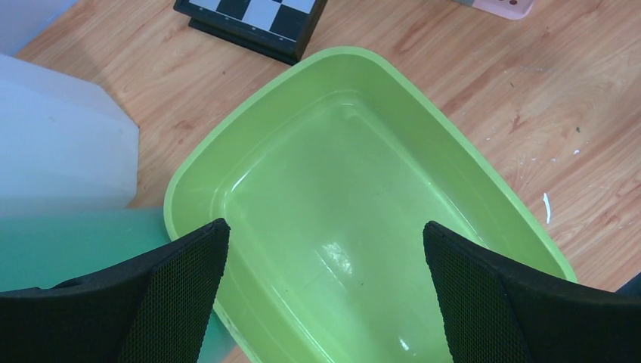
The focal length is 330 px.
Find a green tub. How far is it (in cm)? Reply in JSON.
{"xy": [337, 162], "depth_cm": 38.9}
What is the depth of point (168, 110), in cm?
41.6
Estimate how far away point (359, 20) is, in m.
0.400
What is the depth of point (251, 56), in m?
0.410
